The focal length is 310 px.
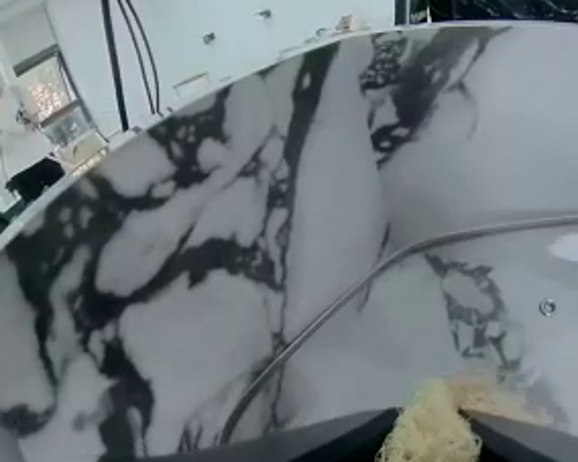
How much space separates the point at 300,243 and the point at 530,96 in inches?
5.32

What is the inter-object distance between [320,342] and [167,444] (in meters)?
0.10

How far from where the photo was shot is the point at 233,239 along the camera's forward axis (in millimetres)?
125

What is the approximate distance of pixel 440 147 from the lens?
163mm

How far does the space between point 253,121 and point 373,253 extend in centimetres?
12.9

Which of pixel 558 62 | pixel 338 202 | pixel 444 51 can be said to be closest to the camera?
pixel 558 62

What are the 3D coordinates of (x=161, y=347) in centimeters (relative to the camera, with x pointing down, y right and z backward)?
(3.7, -4.4, -10.5)

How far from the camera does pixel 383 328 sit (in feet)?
0.63

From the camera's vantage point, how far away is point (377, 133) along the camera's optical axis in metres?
0.18

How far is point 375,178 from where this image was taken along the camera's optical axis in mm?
203

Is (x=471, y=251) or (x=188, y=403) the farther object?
(x=471, y=251)

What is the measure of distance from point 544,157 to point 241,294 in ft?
0.54

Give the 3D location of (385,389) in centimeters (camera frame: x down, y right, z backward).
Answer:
(9.3, 5.0, -16.0)

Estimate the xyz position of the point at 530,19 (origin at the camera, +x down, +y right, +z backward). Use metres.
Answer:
(-0.379, 0.352, -0.356)

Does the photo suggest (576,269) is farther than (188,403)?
Yes

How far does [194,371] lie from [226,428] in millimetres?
34

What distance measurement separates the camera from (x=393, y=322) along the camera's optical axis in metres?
0.19

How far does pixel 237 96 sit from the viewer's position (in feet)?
0.38

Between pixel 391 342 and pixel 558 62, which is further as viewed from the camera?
pixel 391 342

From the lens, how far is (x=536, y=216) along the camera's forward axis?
0.14m

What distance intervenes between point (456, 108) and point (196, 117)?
0.12 m

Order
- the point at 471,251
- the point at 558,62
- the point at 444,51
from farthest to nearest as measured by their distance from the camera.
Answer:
the point at 471,251 → the point at 444,51 → the point at 558,62

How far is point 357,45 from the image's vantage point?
157mm
